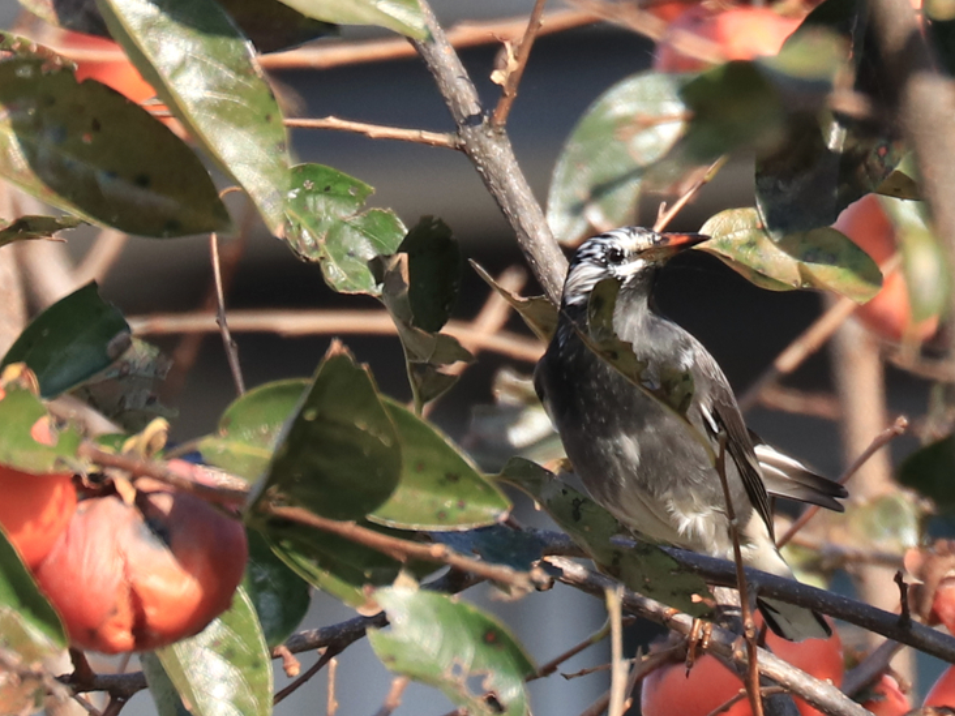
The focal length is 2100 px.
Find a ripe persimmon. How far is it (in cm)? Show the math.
Position in the image: (144, 567)
Edge pixels: (52, 603), (244, 531)
Size in the image = √((244 − 52)² + (603 − 531)²) = 205 px
Actual size ≈ 7.0 cm
Distance = focal length × actual size / size in the image = 2100 × 7.0 / 205 = 71.7 cm
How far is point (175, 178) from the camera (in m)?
0.716
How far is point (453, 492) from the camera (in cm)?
69.3
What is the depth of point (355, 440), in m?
0.659
